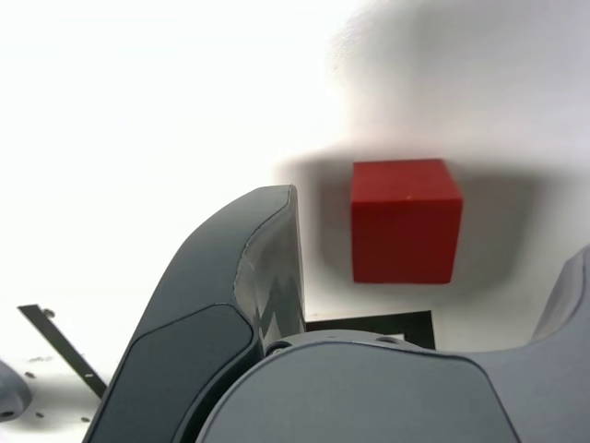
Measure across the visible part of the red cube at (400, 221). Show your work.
Real size ≈ 3.9 cm
Edges: (351, 221), (460, 221)
Size in pixels = 460 - 351 = 109 px
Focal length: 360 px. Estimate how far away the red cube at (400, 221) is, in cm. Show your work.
Depth = focal length × real size / size in pixels = 360 × 3.9 / 109 = 12.9 cm
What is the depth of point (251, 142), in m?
0.170
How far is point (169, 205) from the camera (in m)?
0.196
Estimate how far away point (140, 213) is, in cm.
20.2
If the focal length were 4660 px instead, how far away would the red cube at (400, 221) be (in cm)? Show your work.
Depth = focal length × real size / size in pixels = 4660 × 3.9 / 109 = 166.7 cm
